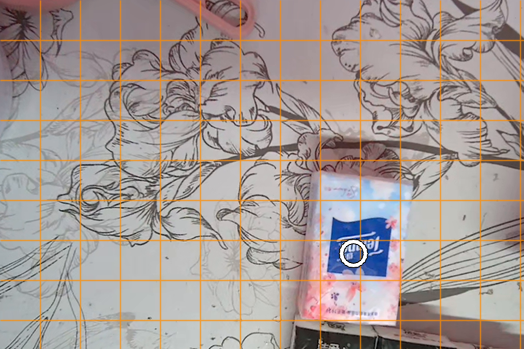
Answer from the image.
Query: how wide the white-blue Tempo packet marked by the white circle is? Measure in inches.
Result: 2.1 inches
